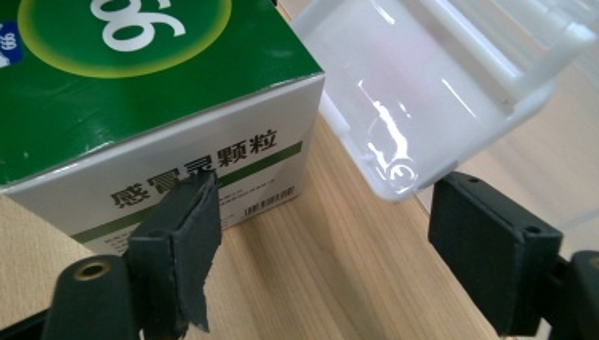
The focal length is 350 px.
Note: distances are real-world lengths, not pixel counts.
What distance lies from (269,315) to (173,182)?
0.07 metres

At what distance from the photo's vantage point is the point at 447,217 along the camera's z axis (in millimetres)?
89

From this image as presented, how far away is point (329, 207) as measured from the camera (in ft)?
0.50

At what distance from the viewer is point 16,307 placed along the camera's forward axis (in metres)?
0.12

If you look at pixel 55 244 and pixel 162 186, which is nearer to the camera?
pixel 162 186

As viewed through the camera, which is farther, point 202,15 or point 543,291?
point 202,15

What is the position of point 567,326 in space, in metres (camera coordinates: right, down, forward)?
(0.046, 0.027, 0.060)

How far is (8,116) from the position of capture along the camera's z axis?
74mm

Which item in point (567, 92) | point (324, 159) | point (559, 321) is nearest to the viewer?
point (559, 321)

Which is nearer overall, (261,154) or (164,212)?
(164,212)

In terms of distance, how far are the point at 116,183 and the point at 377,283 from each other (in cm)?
10.6

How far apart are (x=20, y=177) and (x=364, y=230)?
0.391 ft

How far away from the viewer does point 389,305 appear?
136mm

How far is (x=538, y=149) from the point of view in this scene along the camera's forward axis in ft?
0.59

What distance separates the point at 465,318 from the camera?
0.446 ft

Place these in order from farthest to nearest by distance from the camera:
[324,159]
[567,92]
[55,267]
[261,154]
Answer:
[567,92] → [324,159] → [55,267] → [261,154]

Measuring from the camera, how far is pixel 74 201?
7.0 centimetres

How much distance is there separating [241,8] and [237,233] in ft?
0.29

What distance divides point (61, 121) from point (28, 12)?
0.04 metres

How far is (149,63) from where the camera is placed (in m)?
0.08

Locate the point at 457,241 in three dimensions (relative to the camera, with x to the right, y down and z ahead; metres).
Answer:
(0.038, 0.017, 0.085)

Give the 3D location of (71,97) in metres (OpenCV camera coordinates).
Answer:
(-0.052, -0.017, 0.078)

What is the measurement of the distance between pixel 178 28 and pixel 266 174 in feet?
0.15
